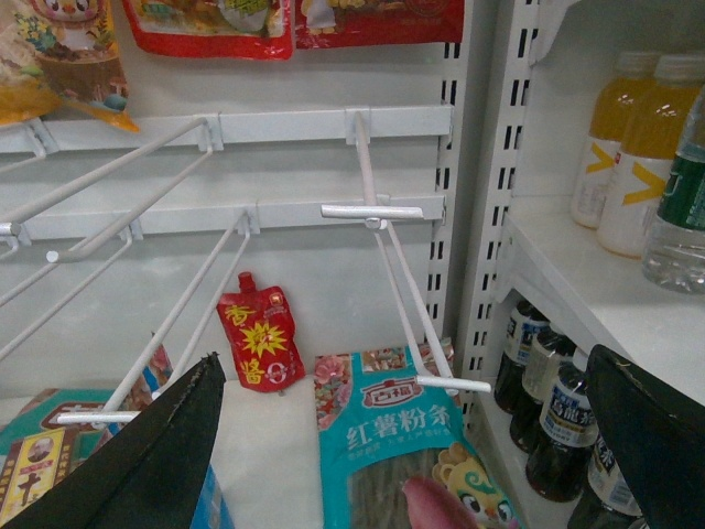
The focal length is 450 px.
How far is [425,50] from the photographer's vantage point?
1.495 ft

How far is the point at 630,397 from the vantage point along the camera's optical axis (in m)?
0.09

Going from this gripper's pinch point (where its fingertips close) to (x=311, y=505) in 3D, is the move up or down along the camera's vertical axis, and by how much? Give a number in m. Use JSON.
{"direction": "down", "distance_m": 0.222}

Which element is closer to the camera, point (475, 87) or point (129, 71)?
point (129, 71)

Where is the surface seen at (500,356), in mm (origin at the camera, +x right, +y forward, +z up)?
(203, 651, -117)

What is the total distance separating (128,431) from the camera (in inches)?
2.94

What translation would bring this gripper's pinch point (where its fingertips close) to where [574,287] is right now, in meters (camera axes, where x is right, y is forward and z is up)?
(0.184, 0.302, 0.013)

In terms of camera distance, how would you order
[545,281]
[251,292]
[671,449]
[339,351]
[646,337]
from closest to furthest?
[671,449], [646,337], [545,281], [251,292], [339,351]

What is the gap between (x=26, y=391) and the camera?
2.031 ft

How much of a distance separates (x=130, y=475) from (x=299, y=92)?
1.469 feet

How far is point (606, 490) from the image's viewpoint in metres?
0.42

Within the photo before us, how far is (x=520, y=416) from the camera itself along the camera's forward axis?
0.58m

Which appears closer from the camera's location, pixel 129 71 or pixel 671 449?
pixel 671 449

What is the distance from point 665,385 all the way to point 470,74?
0.48m

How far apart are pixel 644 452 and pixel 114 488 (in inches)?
3.59

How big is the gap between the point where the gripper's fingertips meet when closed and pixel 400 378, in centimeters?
50.2

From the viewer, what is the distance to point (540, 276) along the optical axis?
0.46m

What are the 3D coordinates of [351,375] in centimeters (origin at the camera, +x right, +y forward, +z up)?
(-1.4, 61.2, -13.6)

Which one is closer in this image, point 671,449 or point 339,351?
point 671,449

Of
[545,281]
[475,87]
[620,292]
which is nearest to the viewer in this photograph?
[620,292]

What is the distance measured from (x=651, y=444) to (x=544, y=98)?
0.49m

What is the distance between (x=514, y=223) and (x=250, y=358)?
1.255 ft

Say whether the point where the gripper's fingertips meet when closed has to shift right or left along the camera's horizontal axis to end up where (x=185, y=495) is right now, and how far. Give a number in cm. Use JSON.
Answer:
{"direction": "left", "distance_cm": 4.1}

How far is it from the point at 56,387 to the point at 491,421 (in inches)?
24.13

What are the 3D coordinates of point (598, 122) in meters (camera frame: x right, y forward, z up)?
(0.249, 0.464, 0.162)

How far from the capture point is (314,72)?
1.470 feet

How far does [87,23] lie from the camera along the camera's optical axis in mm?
361
